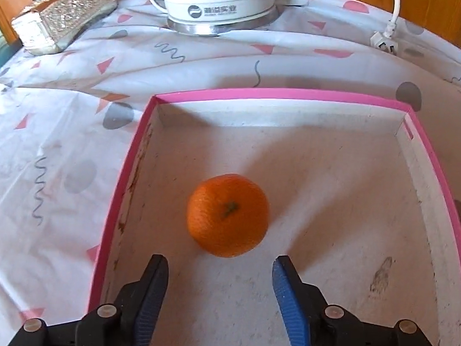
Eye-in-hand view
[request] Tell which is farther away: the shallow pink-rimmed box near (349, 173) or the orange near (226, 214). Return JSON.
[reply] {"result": "shallow pink-rimmed box"}
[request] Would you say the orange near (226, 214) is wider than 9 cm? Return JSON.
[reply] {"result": false}
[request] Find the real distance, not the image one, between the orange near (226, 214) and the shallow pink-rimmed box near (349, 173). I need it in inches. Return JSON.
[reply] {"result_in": 3.5}
